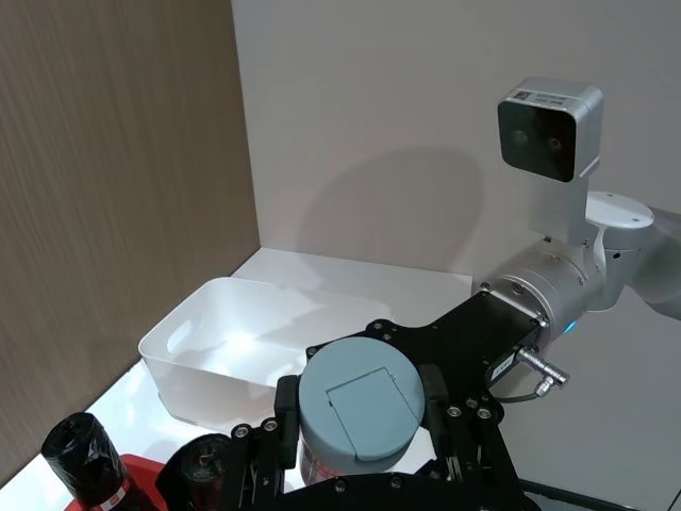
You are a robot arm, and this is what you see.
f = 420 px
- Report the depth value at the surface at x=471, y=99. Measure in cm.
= 69.9
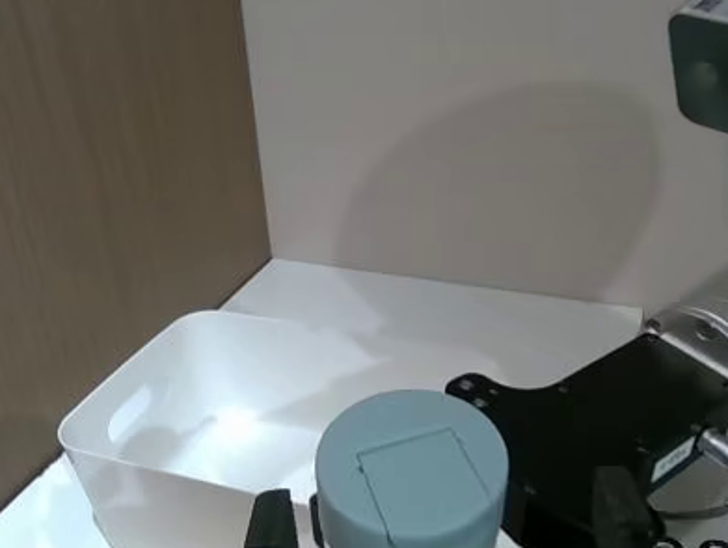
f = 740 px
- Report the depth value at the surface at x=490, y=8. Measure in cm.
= 73.4
